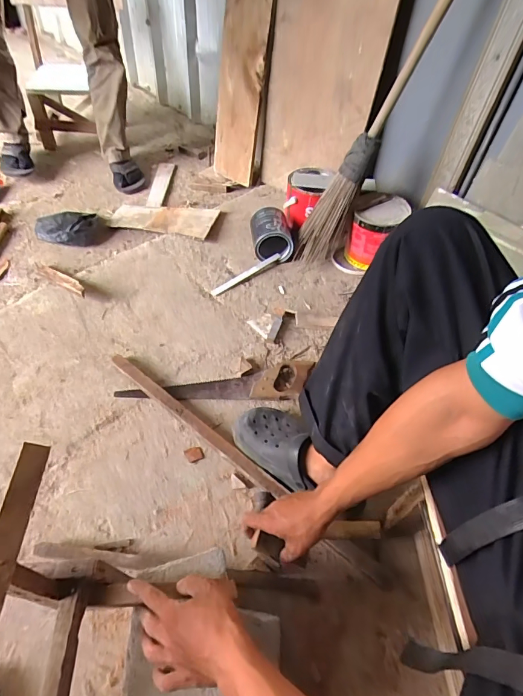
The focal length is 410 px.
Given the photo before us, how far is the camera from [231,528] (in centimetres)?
71.3

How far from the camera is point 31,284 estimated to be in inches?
43.65

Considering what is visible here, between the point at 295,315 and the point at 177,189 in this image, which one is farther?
the point at 177,189

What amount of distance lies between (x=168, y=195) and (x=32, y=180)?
46.7cm

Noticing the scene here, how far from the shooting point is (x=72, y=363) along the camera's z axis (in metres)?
0.910

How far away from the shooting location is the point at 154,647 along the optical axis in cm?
45.6

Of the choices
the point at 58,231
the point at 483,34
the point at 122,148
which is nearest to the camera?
the point at 483,34

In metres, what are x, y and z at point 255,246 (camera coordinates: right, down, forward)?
(-0.016, -0.278, 1.116)

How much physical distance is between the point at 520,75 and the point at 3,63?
1338 millimetres

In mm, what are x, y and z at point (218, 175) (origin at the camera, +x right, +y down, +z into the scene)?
(-157, -637, 1494)

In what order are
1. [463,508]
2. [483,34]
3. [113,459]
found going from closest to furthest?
[463,508] < [113,459] < [483,34]

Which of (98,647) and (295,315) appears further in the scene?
(295,315)

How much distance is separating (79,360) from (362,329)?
65.9 centimetres

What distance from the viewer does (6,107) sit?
4.191 ft

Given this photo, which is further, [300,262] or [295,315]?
[300,262]

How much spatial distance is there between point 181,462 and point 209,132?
1.509 meters

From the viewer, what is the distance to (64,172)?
148.0 cm

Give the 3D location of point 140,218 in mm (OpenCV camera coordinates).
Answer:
(-387, -416, 1295)

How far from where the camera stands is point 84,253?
1207 mm

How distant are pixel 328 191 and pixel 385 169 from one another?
20.2cm

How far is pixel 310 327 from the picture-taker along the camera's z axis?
1.006m

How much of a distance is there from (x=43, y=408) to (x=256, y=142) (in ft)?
3.523

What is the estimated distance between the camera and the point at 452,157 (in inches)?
40.75
